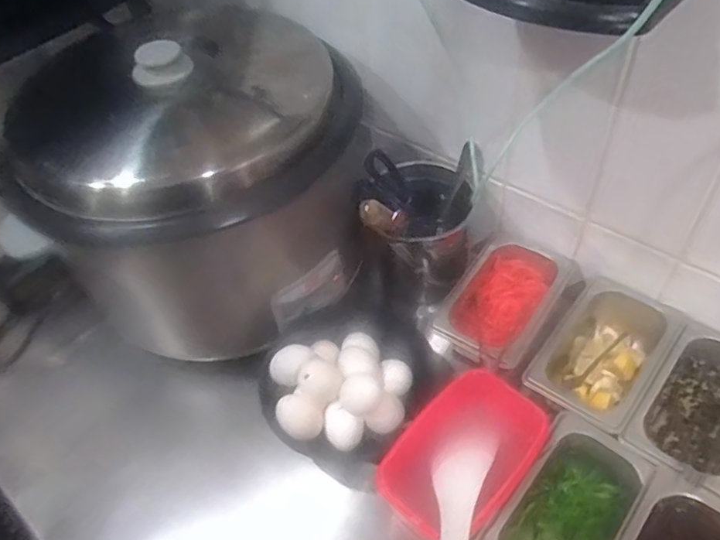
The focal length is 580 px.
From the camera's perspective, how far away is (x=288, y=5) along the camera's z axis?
0.74 m

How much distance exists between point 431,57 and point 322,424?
0.41m

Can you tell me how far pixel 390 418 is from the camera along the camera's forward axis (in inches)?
22.05

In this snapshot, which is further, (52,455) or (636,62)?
(52,455)

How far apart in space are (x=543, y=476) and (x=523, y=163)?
0.33m

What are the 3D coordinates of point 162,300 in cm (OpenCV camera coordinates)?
(-24.8, 3.9, 72.8)

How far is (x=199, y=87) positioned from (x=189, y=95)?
16 millimetres

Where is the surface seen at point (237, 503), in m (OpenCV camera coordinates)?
(-0.139, 0.266, 0.650)

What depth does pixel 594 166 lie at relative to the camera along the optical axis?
1.870 feet

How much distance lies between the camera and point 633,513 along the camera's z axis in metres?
0.48

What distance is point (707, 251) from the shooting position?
1.772 ft

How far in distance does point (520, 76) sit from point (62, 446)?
2.118 ft

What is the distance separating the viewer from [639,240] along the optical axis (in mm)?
586

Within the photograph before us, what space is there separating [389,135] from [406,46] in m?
0.12

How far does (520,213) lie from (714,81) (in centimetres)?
26.3

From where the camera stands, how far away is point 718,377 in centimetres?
59.0

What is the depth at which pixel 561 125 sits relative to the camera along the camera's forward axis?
0.56 m

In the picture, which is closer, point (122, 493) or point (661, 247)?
point (661, 247)

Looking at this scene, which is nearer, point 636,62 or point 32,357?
point 636,62

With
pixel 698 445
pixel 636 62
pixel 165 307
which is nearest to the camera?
pixel 636 62

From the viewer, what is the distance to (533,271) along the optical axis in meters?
0.69

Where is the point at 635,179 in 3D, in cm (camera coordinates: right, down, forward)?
(26.4, -8.7, 55.1)

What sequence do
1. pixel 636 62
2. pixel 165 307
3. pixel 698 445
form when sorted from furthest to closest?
1. pixel 165 307
2. pixel 698 445
3. pixel 636 62
